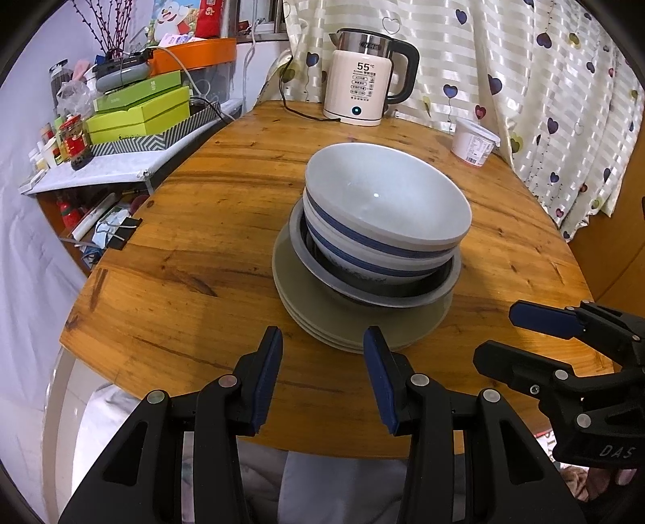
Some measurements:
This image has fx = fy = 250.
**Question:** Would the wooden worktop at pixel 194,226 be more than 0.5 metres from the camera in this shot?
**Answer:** no

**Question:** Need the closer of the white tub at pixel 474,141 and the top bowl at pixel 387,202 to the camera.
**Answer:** the top bowl

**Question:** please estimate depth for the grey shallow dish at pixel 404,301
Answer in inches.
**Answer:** 5.2 inches

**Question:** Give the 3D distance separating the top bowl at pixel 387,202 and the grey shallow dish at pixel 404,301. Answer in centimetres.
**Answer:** 8.2 centimetres

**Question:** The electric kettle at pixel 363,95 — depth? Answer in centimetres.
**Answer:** 43.9 centimetres

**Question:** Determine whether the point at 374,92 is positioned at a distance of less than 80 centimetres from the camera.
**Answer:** yes

